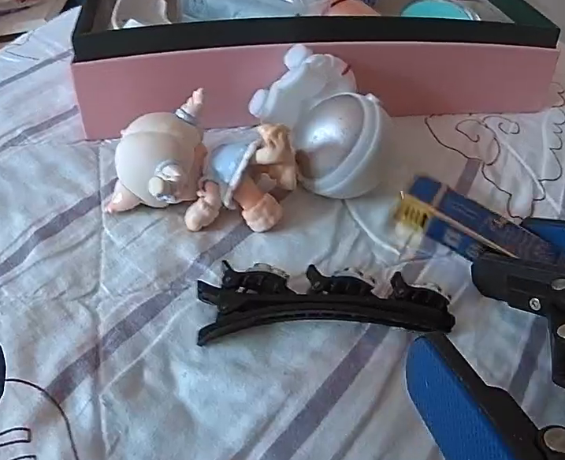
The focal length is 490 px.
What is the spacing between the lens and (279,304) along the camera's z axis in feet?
0.542

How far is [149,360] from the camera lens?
6.06 inches

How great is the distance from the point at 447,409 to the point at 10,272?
16.2 centimetres

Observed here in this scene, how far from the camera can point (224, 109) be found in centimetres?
23.8

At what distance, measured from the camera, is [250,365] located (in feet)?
0.514

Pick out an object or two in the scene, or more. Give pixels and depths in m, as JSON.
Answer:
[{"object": "black hair clip", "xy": [331, 303], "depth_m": 0.169}, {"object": "blue box", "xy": [457, 220], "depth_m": 0.192}, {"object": "white round toy", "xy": [337, 143], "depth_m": 0.191}, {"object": "small doll", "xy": [213, 175], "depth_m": 0.193}, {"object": "pink storage box", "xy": [463, 79], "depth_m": 0.254}]

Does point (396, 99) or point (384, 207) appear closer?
point (384, 207)

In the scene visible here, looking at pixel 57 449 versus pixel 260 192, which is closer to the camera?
pixel 57 449

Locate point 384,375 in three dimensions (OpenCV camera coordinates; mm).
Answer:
(35, 49, 158)

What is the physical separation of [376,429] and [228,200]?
4.05 inches

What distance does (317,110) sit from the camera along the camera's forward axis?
0.202m

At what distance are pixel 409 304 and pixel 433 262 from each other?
3.2cm

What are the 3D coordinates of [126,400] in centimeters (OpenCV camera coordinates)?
(-4.8, 5.5, 14.3)

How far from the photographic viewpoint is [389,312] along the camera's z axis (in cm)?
16.9

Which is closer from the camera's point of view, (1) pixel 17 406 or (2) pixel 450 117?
(1) pixel 17 406

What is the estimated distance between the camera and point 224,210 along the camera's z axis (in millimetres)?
205

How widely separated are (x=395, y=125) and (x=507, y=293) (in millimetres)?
121

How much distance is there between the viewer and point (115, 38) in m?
0.200
